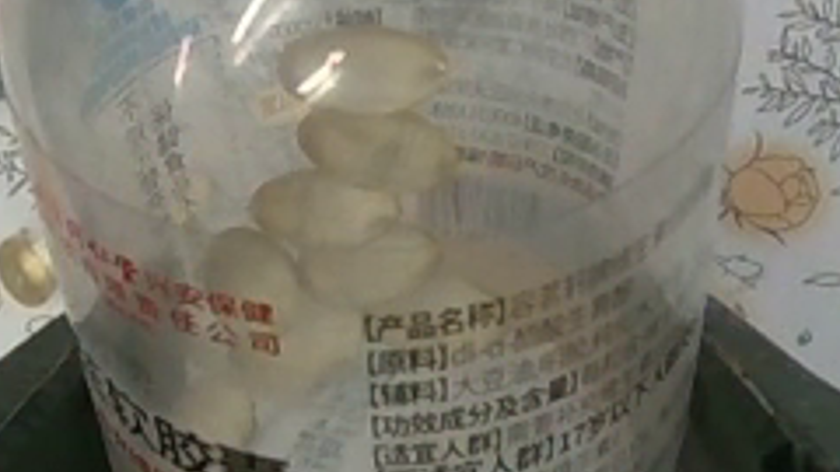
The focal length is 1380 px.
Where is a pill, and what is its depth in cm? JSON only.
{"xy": [369, 68], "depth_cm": 8.2}
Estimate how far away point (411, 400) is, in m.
0.09
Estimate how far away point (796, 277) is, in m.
0.29
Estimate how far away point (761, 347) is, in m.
0.12
